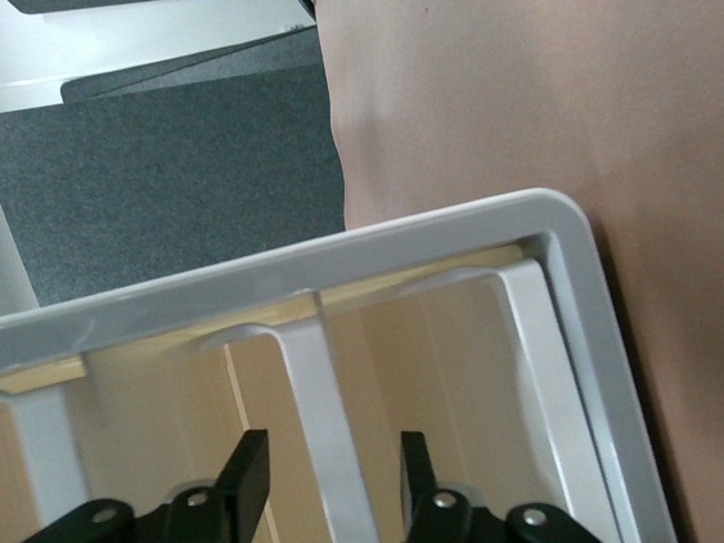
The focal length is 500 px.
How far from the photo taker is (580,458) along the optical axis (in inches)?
5.56

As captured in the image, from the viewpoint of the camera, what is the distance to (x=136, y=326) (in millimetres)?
120

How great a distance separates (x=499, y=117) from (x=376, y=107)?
17.4 centimetres

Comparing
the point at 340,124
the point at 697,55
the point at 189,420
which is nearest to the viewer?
the point at 697,55

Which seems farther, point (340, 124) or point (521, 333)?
point (340, 124)

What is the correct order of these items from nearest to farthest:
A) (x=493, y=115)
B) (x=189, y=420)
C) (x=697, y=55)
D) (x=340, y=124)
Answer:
(x=697, y=55)
(x=189, y=420)
(x=493, y=115)
(x=340, y=124)

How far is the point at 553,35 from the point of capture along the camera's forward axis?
0.492 ft

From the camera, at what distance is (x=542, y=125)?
165 mm

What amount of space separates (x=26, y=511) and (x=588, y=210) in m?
0.22

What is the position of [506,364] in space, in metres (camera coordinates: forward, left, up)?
(0.158, -0.046, -0.030)

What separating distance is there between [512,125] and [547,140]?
0.02 m

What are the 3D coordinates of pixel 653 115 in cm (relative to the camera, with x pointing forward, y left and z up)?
(12.0, -7.0, 3.7)

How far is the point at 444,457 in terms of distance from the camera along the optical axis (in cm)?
20.5

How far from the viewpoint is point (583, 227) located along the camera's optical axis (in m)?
0.14

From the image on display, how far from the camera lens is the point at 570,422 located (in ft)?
0.47

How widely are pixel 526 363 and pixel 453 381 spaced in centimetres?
5.2

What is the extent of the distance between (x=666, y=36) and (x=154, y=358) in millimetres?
155

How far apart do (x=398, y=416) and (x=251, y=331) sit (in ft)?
0.29

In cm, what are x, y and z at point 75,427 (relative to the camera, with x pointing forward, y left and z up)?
(12.2, 7.1, -3.9)

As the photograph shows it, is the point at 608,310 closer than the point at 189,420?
Yes

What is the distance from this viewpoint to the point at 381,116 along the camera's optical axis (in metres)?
0.34

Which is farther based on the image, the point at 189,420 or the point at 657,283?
the point at 189,420

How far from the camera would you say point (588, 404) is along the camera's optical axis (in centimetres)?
14.2
